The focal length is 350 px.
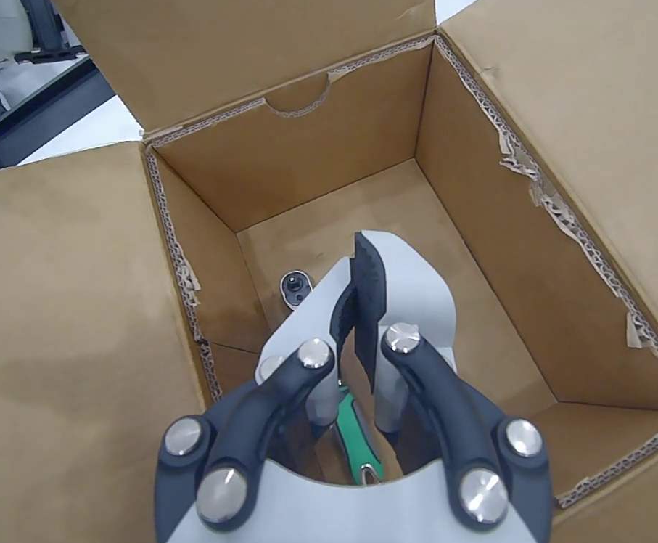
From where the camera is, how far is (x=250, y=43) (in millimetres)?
224

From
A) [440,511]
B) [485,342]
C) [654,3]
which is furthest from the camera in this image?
[485,342]

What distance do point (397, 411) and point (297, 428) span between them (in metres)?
0.025

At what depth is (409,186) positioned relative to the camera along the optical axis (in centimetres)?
37.7

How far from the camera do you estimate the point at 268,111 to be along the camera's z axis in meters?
0.259

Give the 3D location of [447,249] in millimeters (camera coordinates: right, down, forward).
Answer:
(118, -16, 351)

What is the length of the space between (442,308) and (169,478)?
6.8 cm

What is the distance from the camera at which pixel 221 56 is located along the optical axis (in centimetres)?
22.5

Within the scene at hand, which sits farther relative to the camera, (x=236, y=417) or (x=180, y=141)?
(x=180, y=141)

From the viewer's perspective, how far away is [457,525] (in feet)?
0.189

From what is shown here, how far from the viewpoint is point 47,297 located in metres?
0.201

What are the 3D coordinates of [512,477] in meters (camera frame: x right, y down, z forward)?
(0.032, 0.037, 0.061)

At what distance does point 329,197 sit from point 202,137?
0.527 ft

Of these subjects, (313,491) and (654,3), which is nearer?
(313,491)

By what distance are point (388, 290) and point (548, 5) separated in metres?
0.263

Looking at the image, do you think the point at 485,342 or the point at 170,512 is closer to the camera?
the point at 170,512

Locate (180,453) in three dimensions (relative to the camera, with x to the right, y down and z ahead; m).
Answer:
(-0.028, 0.035, 0.072)

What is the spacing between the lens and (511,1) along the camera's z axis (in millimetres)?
220

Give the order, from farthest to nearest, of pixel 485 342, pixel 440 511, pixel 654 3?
pixel 485 342, pixel 654 3, pixel 440 511

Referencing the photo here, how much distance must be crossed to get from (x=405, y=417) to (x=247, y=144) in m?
0.250

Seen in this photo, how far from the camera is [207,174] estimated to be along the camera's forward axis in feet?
0.961

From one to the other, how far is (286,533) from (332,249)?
0.315 meters

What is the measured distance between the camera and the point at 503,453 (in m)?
0.065
